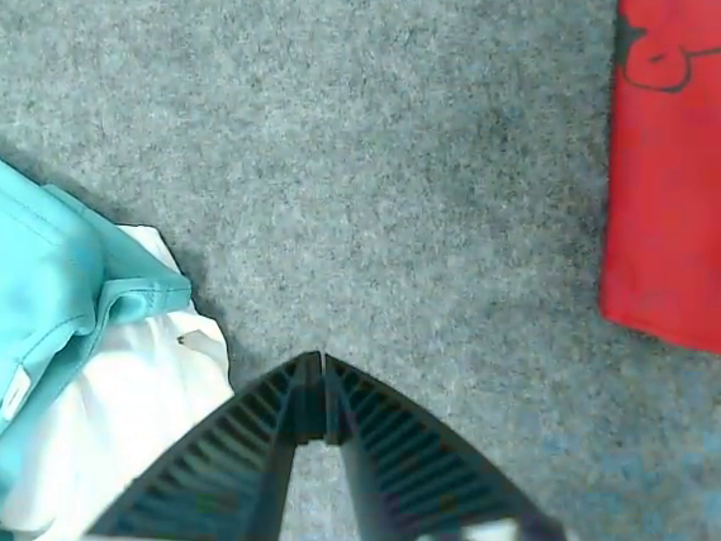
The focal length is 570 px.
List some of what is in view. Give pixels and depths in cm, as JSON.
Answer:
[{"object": "white shirt", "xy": [118, 397], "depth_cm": 22.4}, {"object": "red shirt", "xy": [695, 156], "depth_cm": 22.5}, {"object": "teal shirt", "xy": [17, 308], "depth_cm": 20.7}]

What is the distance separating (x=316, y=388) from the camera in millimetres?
121

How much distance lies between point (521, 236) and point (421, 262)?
4.4 cm

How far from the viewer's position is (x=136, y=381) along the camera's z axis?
22.5 centimetres

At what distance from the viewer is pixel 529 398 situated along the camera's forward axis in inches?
9.90

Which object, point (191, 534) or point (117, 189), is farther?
point (117, 189)

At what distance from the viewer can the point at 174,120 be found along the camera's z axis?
253 mm

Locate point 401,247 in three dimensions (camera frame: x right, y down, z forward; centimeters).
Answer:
(1.8, -1.0, 25.0)

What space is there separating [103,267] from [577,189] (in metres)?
0.199

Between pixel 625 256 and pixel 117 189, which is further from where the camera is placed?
pixel 117 189

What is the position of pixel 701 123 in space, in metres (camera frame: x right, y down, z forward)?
(0.133, -0.057, 0.224)

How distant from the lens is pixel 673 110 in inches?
8.88

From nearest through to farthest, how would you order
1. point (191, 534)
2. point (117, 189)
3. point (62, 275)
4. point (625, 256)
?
point (191, 534) → point (62, 275) → point (625, 256) → point (117, 189)

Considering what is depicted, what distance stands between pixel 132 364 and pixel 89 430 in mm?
29

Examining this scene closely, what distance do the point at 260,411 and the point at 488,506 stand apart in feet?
0.152

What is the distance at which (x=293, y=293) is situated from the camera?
0.254 meters

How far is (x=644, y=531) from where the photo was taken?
0.252 meters

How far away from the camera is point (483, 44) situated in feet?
0.800
